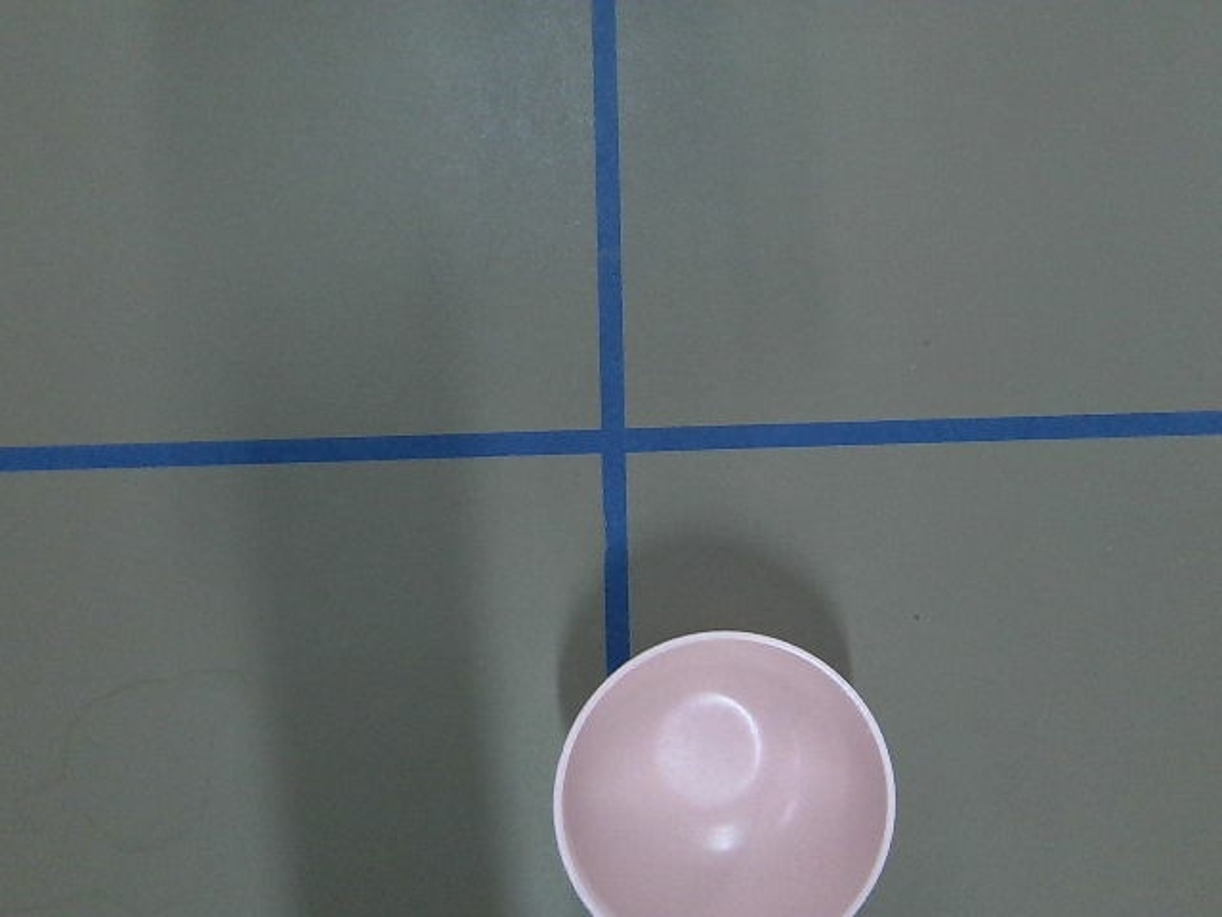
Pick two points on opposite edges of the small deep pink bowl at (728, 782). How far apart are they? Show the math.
Physical size ≈ 12.1 cm
Opposite edges: (556, 774), (892, 774)
Apparent size = 892 − 556 = 336 px
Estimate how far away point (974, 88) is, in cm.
38.4
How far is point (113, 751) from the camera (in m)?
0.367
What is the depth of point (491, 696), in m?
0.373
